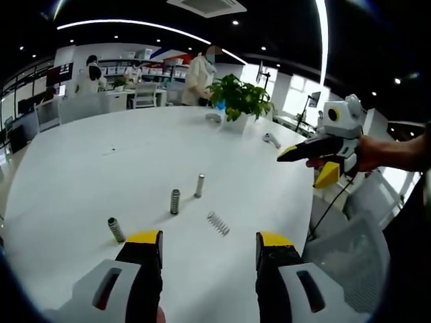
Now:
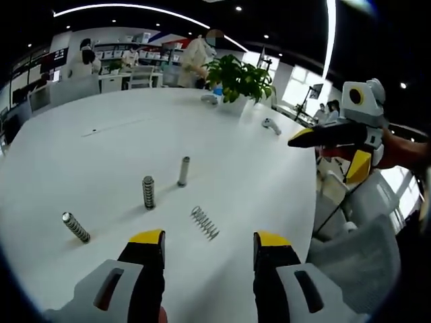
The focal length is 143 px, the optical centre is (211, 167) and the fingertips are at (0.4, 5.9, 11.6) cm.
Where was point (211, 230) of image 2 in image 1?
[223, 229]
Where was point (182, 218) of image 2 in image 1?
[200, 221]
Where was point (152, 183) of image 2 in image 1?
[179, 194]
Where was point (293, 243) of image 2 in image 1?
[295, 243]
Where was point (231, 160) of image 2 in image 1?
[237, 174]
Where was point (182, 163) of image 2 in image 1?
[199, 179]
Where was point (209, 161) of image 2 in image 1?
[218, 176]
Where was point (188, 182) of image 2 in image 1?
[202, 193]
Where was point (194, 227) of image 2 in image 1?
[210, 228]
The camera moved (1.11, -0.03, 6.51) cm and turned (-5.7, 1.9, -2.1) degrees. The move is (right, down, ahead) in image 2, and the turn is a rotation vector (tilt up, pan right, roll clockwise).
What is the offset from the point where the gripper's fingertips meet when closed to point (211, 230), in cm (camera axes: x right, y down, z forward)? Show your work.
Match in image 1: (223, 229)
Lens distortion: too large to triangulate
Depth ≈ 19.5 cm
Right of the camera ≈ 0.0 cm
Down from the camera ≈ 9.3 cm
From the fingertips = (right, down, depth) - fingertips = (0.0, 9.3, 19.5) - (0.4, 5.9, 11.6) = (-0.4, 3.4, 7.9) cm
Is that point where the fingertips would close? no
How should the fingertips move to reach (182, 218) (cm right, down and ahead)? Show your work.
Match in image 1: (200, 221)
Lens distortion: small
Without the rotation = (200, 221) rotated by (5.7, -1.9, 2.1) degrees = (194, 205)
Parallax in y = 205 - 218 = -13 px
Pixels from centre = 205 - 167 = 38 px
Depth = (focal length × move down - pixels from centre × move ahead) / parallax = (143 × (-0.03) - 38 × 6.51) / (-13) = (-4.29 - 247.38) / (-13) = -251.67 / (-13) = 19.4 cm
Right of the camera ≈ -4.3 cm
Down from the camera ≈ 7.3 cm
From the fingertips = (right, down, depth) - fingertips = (-4.3, 7.3, 19.4) - (0.4, 5.9, 11.6) = (-4.7, 1.4, 7.8) cm
Is that point where the fingertips would close? no
